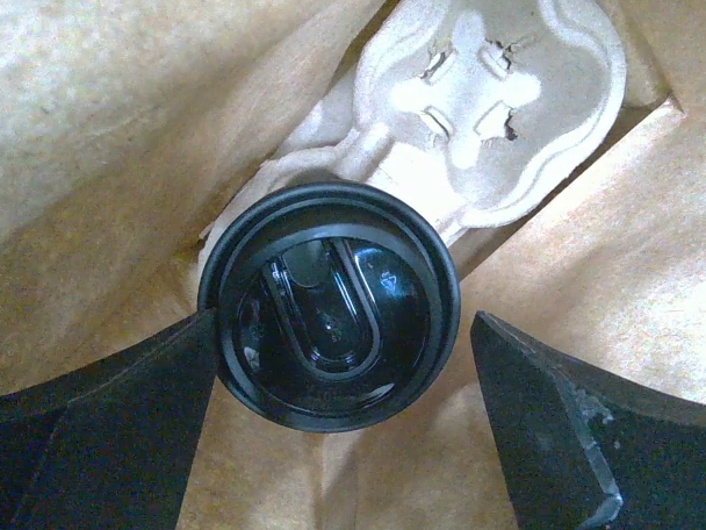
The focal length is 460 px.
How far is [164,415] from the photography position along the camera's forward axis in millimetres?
106

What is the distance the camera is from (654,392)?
84mm

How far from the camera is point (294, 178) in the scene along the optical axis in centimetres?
19.0

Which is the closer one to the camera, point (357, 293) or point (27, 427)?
point (27, 427)

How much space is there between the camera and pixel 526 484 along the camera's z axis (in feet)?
0.346

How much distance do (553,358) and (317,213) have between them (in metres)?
0.074

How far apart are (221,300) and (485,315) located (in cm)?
8.1

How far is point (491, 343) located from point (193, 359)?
3.32 inches

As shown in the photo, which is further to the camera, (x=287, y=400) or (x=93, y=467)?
(x=287, y=400)

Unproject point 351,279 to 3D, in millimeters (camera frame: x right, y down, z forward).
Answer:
(-1, 4, 138)

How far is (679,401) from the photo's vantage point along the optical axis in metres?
0.079

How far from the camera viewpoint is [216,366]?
148mm

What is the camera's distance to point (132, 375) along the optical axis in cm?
9.1

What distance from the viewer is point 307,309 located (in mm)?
142

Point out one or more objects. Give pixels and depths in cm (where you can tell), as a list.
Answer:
- takeout coffee (331, 321): 14.4 cm
- pale pulp cup carrier (488, 88)

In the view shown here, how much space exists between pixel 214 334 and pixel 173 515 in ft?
0.168

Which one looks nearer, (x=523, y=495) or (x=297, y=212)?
(x=523, y=495)

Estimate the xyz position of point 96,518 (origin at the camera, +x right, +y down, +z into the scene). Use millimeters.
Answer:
(-45, 45, 79)
